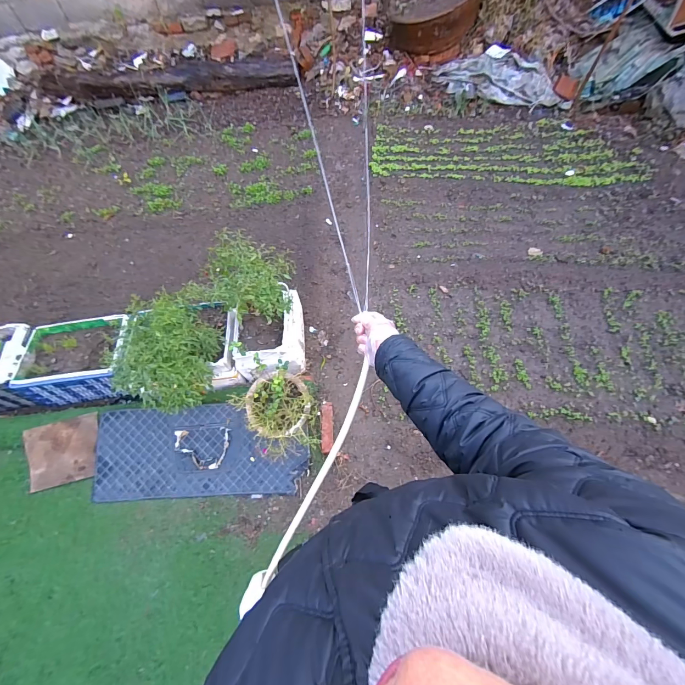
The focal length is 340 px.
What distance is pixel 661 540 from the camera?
0.589ft

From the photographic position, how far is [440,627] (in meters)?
0.160

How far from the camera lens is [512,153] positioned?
7.699 feet

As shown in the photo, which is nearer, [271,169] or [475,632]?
[475,632]

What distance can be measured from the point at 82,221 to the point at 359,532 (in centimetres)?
276.4

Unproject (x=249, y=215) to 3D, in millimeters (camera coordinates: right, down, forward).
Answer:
(-603, -820, 2180)

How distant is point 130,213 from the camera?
2243 mm

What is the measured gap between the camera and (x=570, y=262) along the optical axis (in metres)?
1.858

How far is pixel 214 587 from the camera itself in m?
1.297

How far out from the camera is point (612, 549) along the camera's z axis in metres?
0.185

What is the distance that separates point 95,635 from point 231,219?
2102mm

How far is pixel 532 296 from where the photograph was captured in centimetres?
178.4

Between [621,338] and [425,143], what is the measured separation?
5.924 ft

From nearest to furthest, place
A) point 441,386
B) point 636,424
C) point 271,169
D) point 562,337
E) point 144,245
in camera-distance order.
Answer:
point 441,386 < point 636,424 < point 562,337 < point 144,245 < point 271,169

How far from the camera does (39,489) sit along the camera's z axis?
1.493 metres

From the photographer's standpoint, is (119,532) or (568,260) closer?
(119,532)

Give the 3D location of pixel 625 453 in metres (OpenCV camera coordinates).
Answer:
(1.135, 0.446, 1.349)

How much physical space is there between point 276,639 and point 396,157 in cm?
263.0

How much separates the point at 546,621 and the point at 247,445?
1.458m

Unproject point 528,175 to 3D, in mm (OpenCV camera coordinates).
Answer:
(1241, -1113, 2240)

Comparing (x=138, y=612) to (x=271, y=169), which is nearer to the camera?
(x=138, y=612)

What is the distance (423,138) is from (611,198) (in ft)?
4.224

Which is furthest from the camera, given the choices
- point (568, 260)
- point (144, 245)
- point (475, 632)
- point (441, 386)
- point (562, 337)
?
point (144, 245)
